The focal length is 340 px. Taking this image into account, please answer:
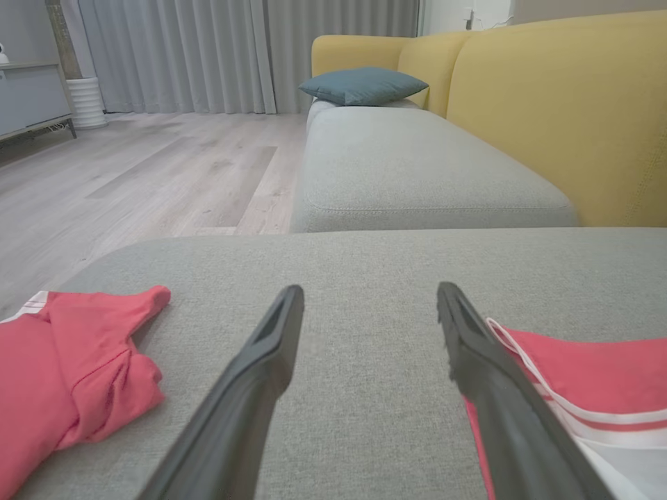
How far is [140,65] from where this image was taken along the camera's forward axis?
3412 millimetres

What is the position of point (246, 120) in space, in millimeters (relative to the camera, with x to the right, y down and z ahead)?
(-785, -1192, 3254)

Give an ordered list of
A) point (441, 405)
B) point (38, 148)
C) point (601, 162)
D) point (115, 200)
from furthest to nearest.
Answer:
point (38, 148) → point (115, 200) → point (601, 162) → point (441, 405)

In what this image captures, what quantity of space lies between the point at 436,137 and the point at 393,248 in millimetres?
694

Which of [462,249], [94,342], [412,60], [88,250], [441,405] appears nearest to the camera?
[441,405]

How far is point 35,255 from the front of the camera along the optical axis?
114.6 centimetres

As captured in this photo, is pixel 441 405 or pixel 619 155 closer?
pixel 441 405

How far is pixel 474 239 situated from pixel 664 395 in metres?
0.26

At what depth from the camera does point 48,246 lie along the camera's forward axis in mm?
1201

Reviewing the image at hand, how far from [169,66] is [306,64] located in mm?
1297

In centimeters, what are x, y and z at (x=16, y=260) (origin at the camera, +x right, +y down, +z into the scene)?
(-99.6, 3.2, 112.6)

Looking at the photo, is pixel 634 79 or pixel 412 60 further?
pixel 412 60

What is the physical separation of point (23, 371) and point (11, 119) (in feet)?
8.72

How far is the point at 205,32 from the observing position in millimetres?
3275

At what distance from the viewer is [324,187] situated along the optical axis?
26.27 inches

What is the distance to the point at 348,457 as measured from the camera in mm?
183

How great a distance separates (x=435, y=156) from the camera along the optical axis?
0.76 m

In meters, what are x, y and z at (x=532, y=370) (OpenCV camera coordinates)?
(0.119, 0.072, 0.187)

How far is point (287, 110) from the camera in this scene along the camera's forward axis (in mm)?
3610

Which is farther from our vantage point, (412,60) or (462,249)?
(412,60)

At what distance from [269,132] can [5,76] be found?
5.104ft

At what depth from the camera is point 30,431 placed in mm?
184

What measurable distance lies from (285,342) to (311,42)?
12.522ft
